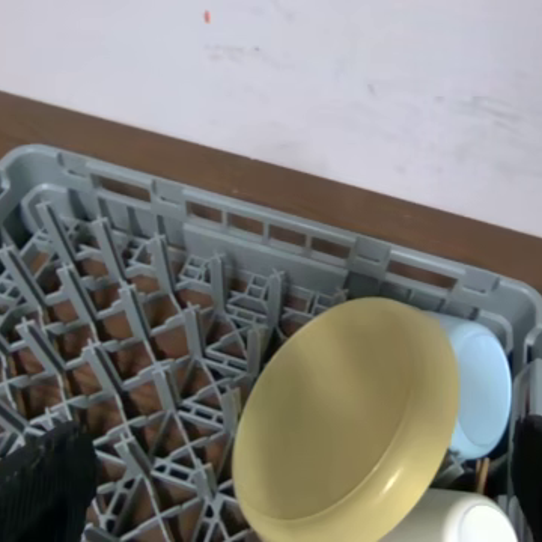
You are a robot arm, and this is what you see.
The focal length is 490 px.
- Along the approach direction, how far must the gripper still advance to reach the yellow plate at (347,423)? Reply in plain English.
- About 15.4cm.
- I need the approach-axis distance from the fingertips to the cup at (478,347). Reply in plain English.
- Looks like 23.2cm.
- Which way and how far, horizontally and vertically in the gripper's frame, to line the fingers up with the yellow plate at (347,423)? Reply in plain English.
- You'd move 3.0cm right and 14.0cm down.
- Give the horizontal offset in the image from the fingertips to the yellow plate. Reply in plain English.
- Just about 3.0cm right.
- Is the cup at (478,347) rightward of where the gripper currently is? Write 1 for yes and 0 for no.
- 1
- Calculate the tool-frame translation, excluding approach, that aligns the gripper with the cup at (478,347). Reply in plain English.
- Shift 13.4cm right and 13.9cm down.
